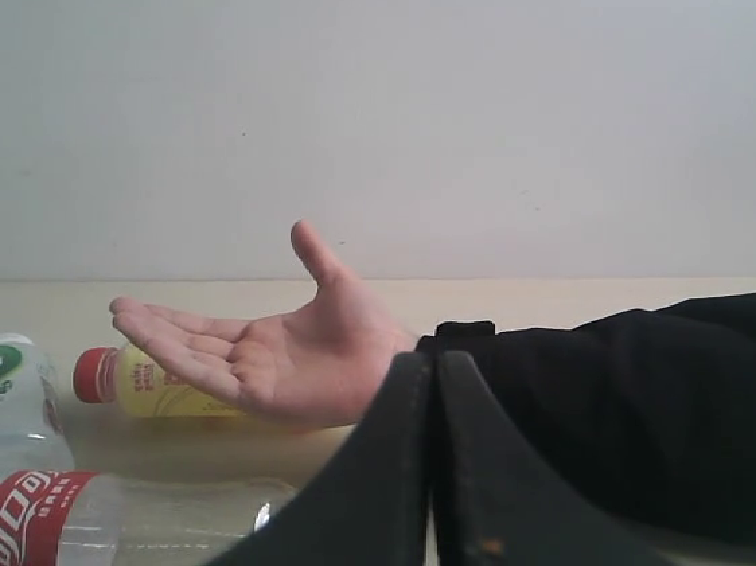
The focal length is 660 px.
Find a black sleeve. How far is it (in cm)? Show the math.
Pixel: (701, 417)
Edge pixels: (658, 310), (691, 532)
Size in pixels = √((691 − 658)² + (532 − 310)²) = 224 px
Real size ≈ 9.8 cm
Distance from the camera = focal length × real size ÷ size in pixels = 660 × 9.8 ÷ 224 = 28.9 cm
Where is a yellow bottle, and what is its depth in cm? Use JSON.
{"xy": [127, 377], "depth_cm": 47.3}
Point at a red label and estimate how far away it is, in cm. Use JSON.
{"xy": [36, 499], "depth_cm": 34.5}
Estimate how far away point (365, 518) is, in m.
0.068
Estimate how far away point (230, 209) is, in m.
0.680
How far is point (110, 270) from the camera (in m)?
0.707
